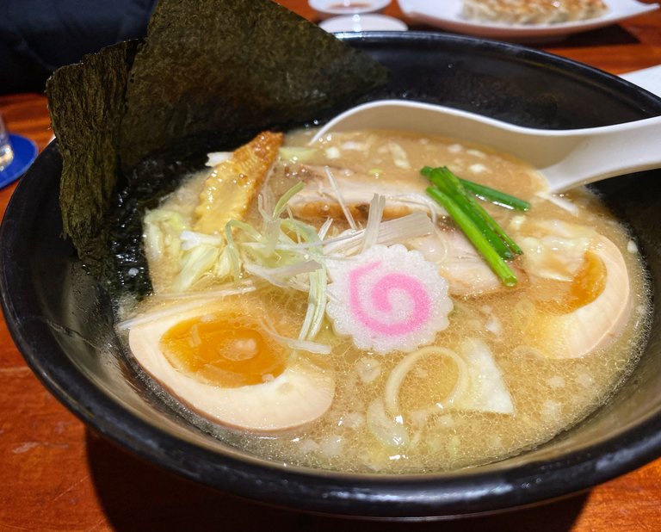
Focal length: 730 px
Question: How long is the soft-boiled egg half located at x=231, y=367, as best you can tell, in inches? Number only.
Answer: 2.1

